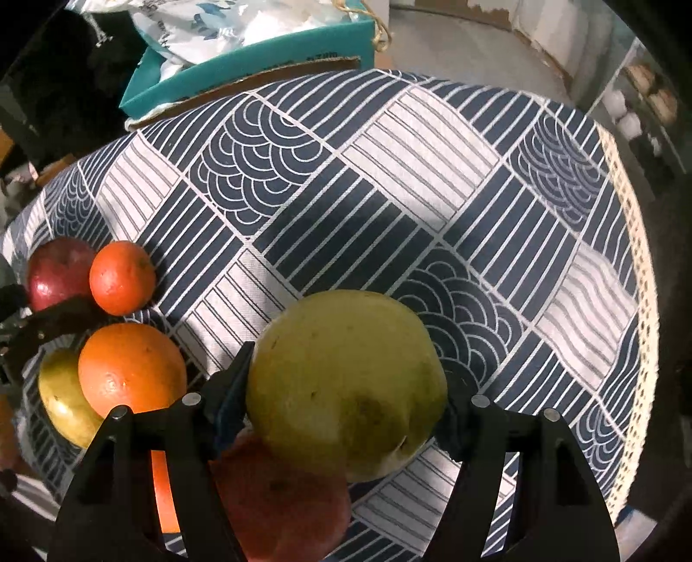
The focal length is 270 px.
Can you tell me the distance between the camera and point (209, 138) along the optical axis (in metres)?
0.144

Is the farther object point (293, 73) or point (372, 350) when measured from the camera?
point (293, 73)

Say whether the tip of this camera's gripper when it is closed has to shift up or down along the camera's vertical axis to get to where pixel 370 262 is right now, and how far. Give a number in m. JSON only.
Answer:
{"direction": "up", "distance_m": 0.045}

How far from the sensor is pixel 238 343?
0.137 meters

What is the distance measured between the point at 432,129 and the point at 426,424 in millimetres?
151

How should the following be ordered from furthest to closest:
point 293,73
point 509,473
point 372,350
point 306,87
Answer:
point 293,73
point 306,87
point 509,473
point 372,350

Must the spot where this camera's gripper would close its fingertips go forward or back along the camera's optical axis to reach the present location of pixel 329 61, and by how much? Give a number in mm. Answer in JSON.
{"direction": "forward", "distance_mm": 115}

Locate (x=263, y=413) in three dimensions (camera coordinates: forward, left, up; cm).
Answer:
(7.7, 2.3, -4.4)

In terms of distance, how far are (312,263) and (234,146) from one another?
91mm

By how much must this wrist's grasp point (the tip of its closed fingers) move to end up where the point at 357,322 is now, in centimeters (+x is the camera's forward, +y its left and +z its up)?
(-4.4, -0.6, 2.3)

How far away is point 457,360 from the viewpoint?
0.122m

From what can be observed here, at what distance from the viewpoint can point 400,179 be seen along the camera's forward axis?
13.8cm

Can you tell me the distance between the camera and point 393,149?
0.137m

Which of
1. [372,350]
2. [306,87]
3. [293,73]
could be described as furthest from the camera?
[293,73]

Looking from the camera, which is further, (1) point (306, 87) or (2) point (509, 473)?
(1) point (306, 87)

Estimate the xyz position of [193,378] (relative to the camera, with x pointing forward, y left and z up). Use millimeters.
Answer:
(135, 84, -59)

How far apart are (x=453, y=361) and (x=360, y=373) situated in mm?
73

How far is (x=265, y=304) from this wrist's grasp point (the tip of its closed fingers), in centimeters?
4.5

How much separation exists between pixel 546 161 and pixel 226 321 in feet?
0.748

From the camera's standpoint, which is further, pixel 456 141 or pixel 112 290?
pixel 456 141

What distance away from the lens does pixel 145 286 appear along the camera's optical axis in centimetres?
12.6

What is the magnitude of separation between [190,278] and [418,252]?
0.132 m

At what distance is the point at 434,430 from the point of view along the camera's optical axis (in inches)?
3.11

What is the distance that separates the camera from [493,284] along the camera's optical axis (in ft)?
0.412

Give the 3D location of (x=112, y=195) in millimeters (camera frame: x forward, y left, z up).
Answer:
(152, 180, 68)

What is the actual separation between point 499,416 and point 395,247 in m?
0.096

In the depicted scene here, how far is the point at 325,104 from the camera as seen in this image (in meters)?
0.138
